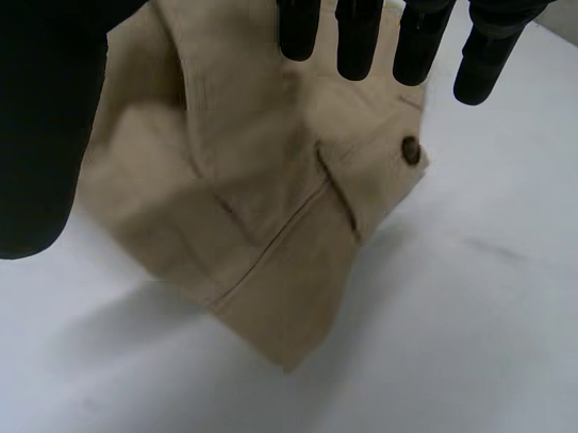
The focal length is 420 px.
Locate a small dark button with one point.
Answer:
[409,147]

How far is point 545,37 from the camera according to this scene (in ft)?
1.931

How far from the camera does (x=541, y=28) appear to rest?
0.608 metres

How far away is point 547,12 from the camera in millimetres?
621

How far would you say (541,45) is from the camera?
572mm

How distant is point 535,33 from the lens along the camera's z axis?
0.591 m
